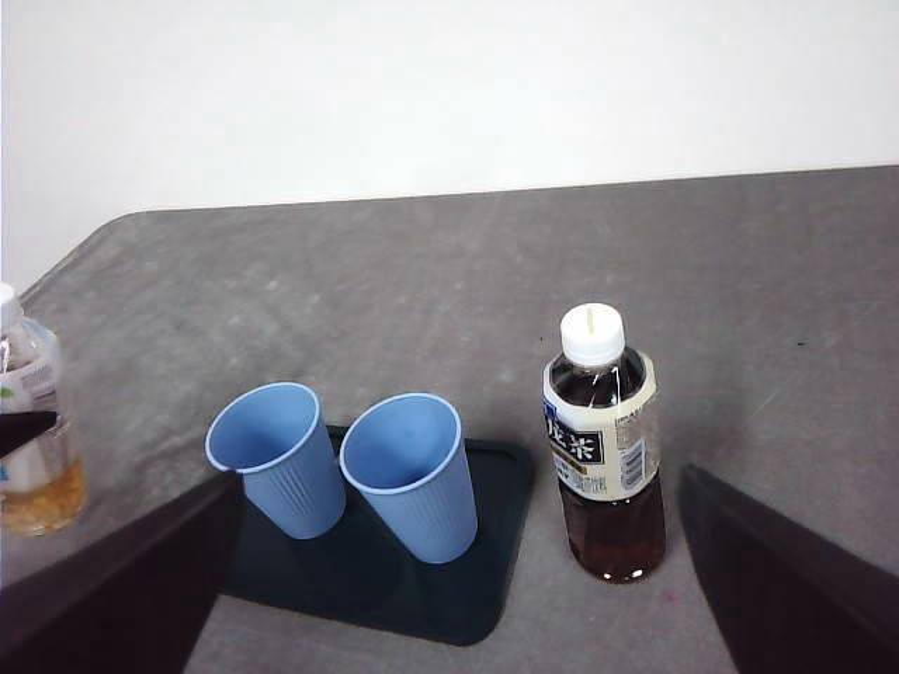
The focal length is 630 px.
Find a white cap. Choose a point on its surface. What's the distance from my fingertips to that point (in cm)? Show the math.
Where the fingertips would meet: pixel (465, 486), depth ≈ 12.3 cm
White cap: pixel (592, 326), depth ≈ 31.3 cm
Ahead = object depth - fingertip depth = 31.3 - 12.3 = 19.0 cm
Right of the fingertips ≈ 6.4 cm
Down from the fingertips ≈ -3.4 cm
Straight-line distance = √(ahead² + right² + down²) = √(19.0² + 6.4² + (-3.4)²) = 20.3 cm
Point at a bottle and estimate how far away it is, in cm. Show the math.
Position in the image: (600, 382)
Edges: (549, 446), (658, 439)
Apparent span = √((658 - 549)² + (446 - 439)²) = 109 px
Real span ≈ 5.9 cm
Distance from the camera = focal length · real span / apparent span = 630 · 5.9 / 109 = 34.1 cm
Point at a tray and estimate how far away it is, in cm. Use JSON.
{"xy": [354, 575], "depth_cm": 46.8}
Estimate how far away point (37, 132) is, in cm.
96.5
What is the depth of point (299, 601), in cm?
46.2
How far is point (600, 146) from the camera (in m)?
0.769
